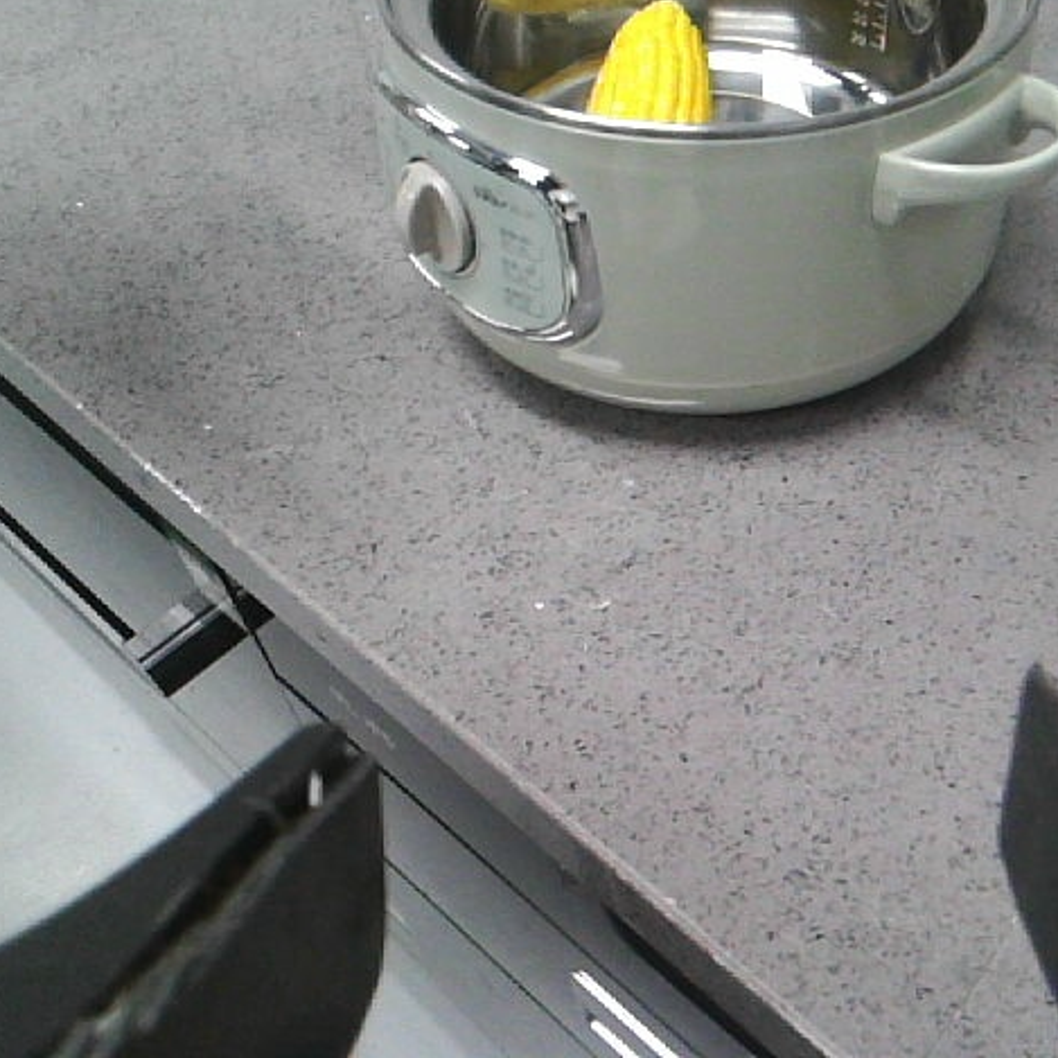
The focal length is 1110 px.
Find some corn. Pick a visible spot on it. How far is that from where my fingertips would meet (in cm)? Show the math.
Where the fingertips would meet: at (693, 795), depth ~ 11.7 cm
Corn: at (655, 77), depth ~ 42.9 cm
Forward = object depth - fingertip depth = 42.9 - 11.7 = 31.2 cm
Right of the fingertips ~ -0.7 cm
Down from the fingertips ~ -19.0 cm
Total distance = sqrt(forward**2 + right**2 + down**2) = sqrt(31.2**2 + (-0.7)**2 + (-19.0)**2) = 36.5 cm
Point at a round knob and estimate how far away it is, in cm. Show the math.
Pixel: (434, 222)
Edge pixels: (411, 161), (453, 273)
Size in pixels = sqrt((453 - 411)**2 + (273 - 161)**2) = 120 px
Actual size ~ 3.9 cm
Depth = focal length * actual size / size in pixels = 1110 * 3.9 / 120 = 36.1 cm
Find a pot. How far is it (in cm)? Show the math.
Pixel: (765, 256)
Edge pixels: (393, 194), (1014, 194)
Size in pixels = 1014 - 393 = 621 px
Actual size ~ 20.1 cm
Depth = focal length * actual size / size in pixels = 1110 * 20.1 / 621 = 35.9 cm
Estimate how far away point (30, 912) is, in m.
1.163
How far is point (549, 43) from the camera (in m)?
0.501
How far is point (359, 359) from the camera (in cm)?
46.3
